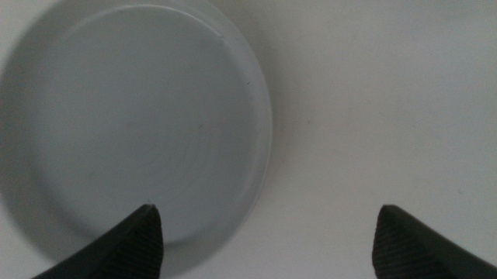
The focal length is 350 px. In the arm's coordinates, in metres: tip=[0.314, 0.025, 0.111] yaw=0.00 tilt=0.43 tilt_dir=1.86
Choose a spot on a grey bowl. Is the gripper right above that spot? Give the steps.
Grey bowl: at (133, 123)
Spot straight below the gripper: (279, 202)
Error right in the picture ≈ -0.096 m
Error up in the picture ≈ 0.052 m
Picture right, in the arm's axes = (cos(yaw), sin(yaw)) = (cos(0.00), sin(0.00)) = (1.000, 0.000)
Picture up, in the arm's axes = (-sin(yaw), cos(yaw)) = (0.000, 1.000)
Move = error right * picture right + error up * picture up = -0.096 * (1.000, 0.000) + 0.052 * (0.000, 1.000) = (-0.096, 0.052) m
Goal = tip + move = (0.314, 0.025) + (-0.096, 0.052) = (0.218, 0.077) m
Length of the move = sqrt((-0.096)^2 + 0.052^2) = 0.109 m
Lined up (within 0.02 m)? 0.109 >= 0.02, so no
